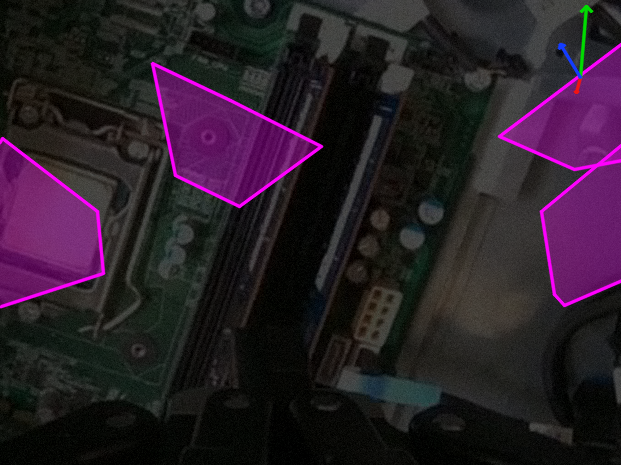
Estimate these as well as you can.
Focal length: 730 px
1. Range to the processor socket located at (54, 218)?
0.22 m
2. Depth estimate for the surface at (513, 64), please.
0.23 m
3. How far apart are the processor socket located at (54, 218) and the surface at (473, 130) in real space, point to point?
0.14 m
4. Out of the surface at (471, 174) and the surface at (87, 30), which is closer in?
the surface at (87, 30)
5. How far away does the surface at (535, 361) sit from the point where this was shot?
0.28 m
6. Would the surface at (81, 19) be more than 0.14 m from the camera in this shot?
yes
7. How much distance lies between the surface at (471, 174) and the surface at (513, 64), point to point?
0.04 m
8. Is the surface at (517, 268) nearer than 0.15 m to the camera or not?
no
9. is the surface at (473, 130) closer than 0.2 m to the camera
no
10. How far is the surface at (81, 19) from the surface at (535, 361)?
0.20 m
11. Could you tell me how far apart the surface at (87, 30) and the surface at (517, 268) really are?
0.17 m
